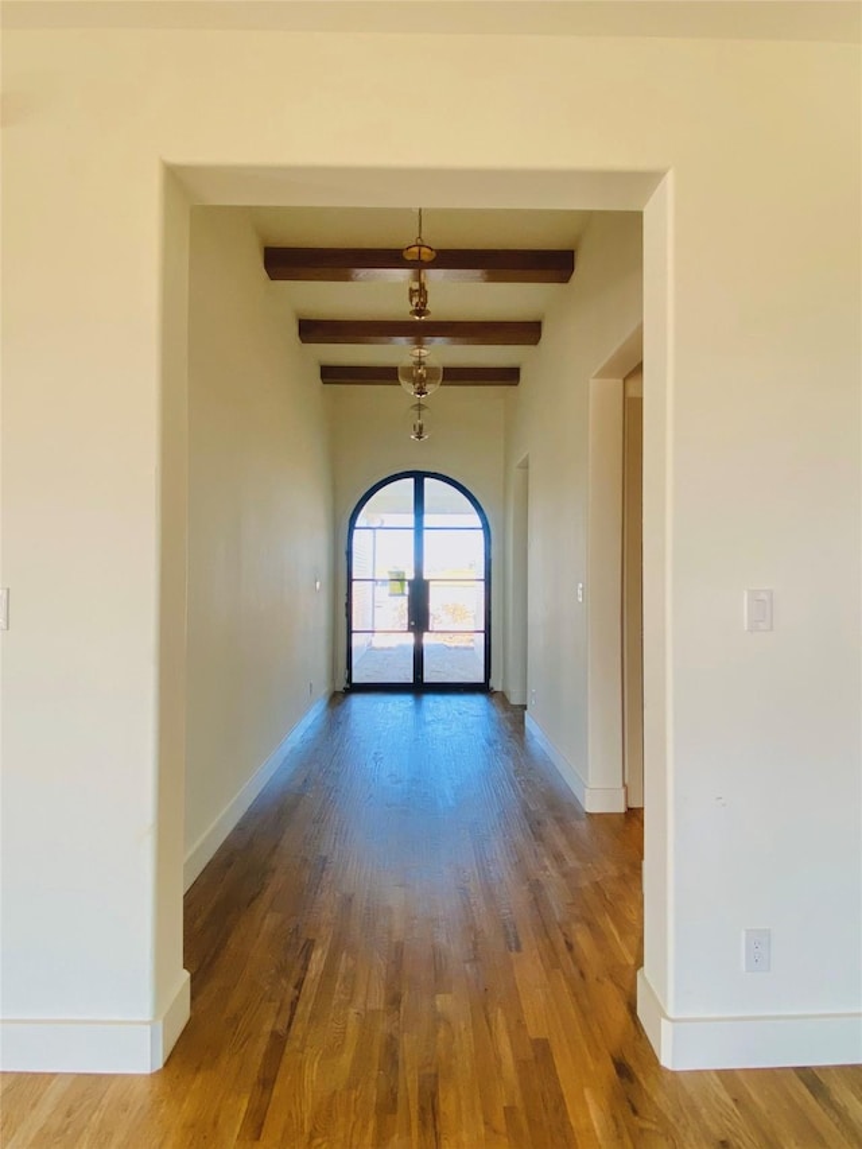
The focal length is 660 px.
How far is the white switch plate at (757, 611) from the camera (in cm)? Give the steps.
Opposite edges: (759, 589), (759, 632)
True size ≈ 11.4 cm
Size in pixels = 632 - 589 = 43 px
Distance = focal length * true size / size in pixels = 660 * 11.4 / 43 = 175.0 cm
